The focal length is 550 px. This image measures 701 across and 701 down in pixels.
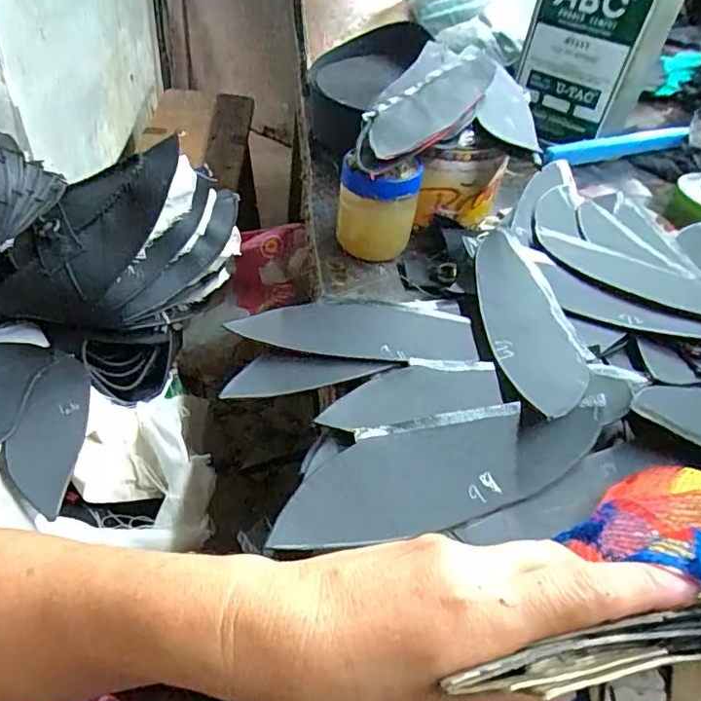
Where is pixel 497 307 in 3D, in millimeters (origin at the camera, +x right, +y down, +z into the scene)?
(119, -36, 457)

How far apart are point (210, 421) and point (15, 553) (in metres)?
0.460

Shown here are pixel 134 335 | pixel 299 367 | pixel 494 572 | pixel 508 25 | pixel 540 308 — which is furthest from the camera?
pixel 508 25

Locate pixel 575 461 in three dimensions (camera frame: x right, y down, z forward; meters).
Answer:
(0.144, 0.071, 0.363)

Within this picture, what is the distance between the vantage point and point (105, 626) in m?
0.210

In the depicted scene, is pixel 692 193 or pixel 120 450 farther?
pixel 692 193

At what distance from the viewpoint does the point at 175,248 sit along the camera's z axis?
0.613 meters

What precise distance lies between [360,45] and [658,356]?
0.625 m

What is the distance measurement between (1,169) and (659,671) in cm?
64.3

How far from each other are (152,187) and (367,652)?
51.6cm

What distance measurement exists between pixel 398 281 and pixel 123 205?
29.9cm

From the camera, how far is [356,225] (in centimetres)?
52.6

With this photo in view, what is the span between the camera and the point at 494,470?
13.79 inches

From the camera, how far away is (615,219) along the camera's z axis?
0.570 m

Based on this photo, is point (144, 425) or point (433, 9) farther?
point (433, 9)

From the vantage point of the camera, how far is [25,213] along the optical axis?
0.551 metres

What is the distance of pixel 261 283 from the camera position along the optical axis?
810 mm

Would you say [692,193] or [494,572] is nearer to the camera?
[494,572]

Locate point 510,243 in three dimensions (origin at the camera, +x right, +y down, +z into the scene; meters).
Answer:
(0.141, -0.095, 0.499)

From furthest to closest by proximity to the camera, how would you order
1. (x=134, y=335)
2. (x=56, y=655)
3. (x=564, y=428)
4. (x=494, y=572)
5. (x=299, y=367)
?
(x=134, y=335) → (x=299, y=367) → (x=564, y=428) → (x=56, y=655) → (x=494, y=572)

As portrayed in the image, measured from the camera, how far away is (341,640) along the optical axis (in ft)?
0.598

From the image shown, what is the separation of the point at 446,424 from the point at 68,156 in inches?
44.53

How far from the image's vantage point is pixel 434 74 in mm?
562
